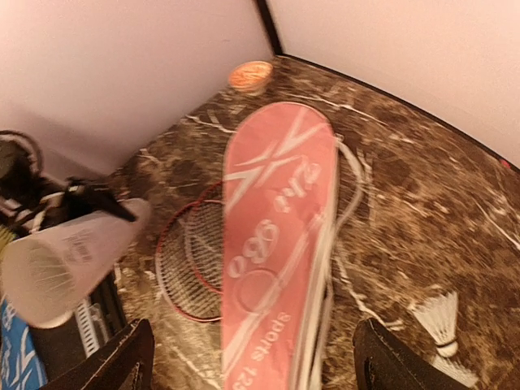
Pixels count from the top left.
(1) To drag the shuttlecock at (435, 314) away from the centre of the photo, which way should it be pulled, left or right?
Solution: right
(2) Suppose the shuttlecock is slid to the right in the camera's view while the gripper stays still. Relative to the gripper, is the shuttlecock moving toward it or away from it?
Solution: away from it
